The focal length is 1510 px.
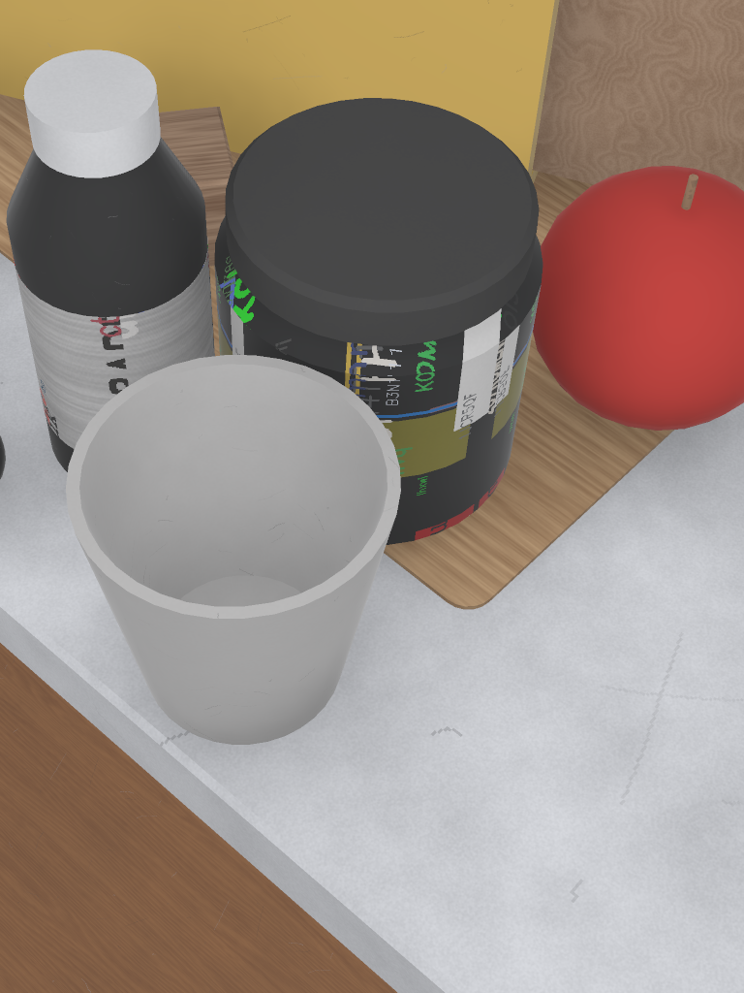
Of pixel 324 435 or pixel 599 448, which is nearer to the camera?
pixel 324 435

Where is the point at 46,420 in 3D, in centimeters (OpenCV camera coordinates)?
(-9.6, -2.2, 44.4)

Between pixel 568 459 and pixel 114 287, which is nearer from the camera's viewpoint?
pixel 114 287

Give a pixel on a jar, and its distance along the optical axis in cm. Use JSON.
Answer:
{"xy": [391, 283], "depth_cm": 34.8}

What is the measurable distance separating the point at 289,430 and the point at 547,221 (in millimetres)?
171

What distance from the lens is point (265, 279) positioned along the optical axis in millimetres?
353

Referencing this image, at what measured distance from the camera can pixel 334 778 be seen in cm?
37.8

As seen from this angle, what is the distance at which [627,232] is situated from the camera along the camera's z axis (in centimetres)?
40.3

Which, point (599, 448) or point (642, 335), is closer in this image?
point (642, 335)

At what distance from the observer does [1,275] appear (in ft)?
1.57

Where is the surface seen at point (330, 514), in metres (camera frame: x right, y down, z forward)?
(-0.010, 0.004, 0.379)

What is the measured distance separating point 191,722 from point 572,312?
5.86 inches

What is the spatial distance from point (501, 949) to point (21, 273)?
19.9 centimetres

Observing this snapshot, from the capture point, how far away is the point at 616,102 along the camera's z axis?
47.3 cm

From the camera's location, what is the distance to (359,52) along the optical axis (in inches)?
18.47

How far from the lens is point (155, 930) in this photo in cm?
127.1

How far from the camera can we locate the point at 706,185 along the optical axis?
0.41 metres

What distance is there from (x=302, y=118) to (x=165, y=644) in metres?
0.14
